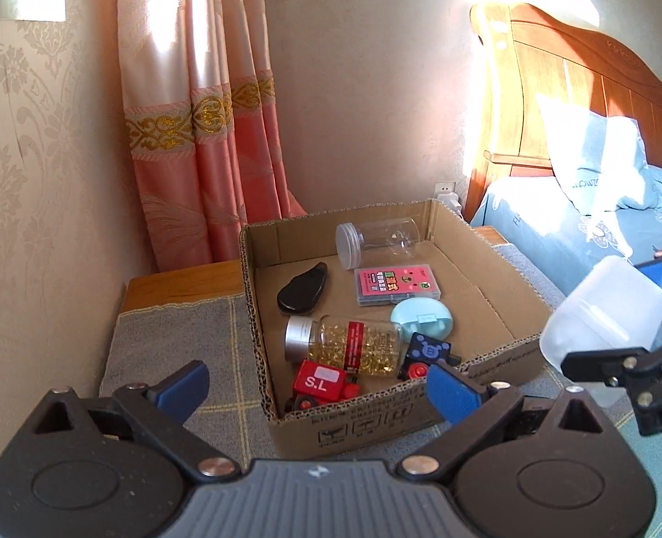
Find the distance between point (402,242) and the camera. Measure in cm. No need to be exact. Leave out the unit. 45
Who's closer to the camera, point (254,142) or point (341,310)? point (341,310)
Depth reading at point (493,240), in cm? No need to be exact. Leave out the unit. 50
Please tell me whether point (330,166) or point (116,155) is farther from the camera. point (330,166)
